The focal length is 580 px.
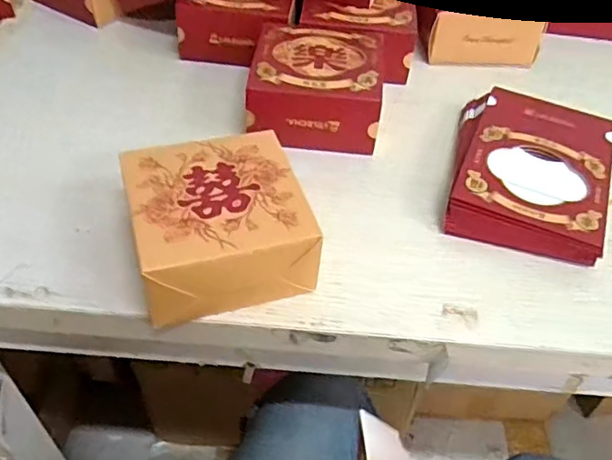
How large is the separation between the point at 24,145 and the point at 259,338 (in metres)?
0.226

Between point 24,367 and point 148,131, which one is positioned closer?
point 148,131

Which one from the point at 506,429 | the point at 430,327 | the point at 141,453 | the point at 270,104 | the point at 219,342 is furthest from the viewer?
the point at 506,429

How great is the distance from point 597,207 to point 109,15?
1.563ft

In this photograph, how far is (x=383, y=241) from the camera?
400 mm

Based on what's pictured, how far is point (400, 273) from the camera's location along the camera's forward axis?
379 mm

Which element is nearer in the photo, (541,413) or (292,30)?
(292,30)

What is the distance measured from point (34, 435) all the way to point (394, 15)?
52.6cm

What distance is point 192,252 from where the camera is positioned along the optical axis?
31.1 cm

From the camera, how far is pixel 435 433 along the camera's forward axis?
108.2 cm

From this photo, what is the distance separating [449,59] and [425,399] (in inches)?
27.42

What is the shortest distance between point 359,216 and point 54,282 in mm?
205

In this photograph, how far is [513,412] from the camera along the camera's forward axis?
1061mm

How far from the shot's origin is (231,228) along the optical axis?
32.4 centimetres

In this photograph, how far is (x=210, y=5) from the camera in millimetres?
510

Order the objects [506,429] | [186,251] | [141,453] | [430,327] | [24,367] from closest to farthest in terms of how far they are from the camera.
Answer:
[186,251]
[430,327]
[24,367]
[141,453]
[506,429]

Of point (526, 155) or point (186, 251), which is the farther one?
point (526, 155)

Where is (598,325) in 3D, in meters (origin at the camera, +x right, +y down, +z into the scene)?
(0.179, 0.059, 0.356)

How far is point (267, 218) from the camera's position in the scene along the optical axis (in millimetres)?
331

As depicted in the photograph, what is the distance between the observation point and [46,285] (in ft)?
1.172

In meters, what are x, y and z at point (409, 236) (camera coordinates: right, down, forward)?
(0.072, 0.005, 0.404)

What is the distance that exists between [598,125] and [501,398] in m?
0.726

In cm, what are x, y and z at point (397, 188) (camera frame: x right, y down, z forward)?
(6.9, -3.1, 43.8)
